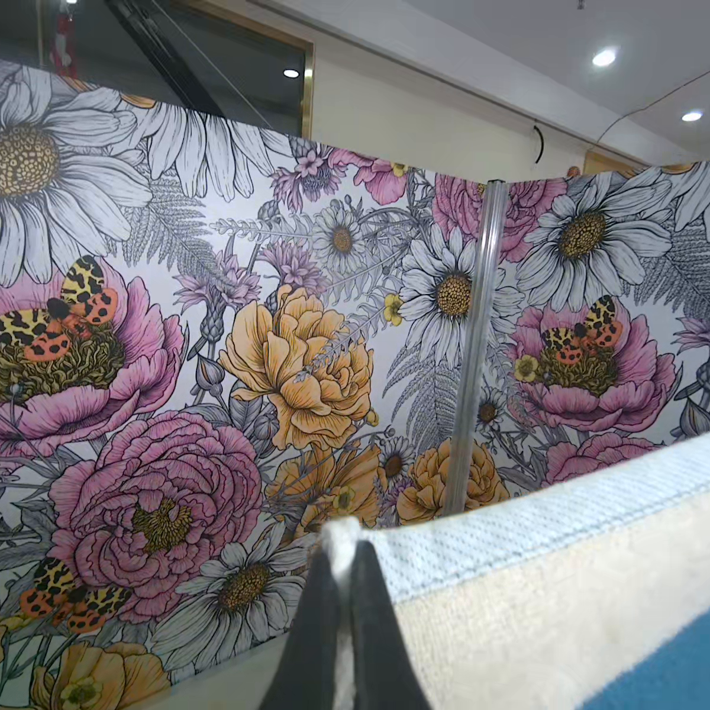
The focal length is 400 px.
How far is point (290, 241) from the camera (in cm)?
72.0
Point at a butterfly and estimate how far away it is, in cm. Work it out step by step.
Pixel: (77, 604)
Opposite edges: (32, 583), (109, 617)
Apparent size = sqrt((109 - 32)^2 + (617 - 583)^2) = 84 px
Real size: about 13.2 cm
Distance from the camera = focal length * real size / apparent size = 400 * 13.2 / 84 = 62.9 cm
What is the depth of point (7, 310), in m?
0.526
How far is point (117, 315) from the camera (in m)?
0.596
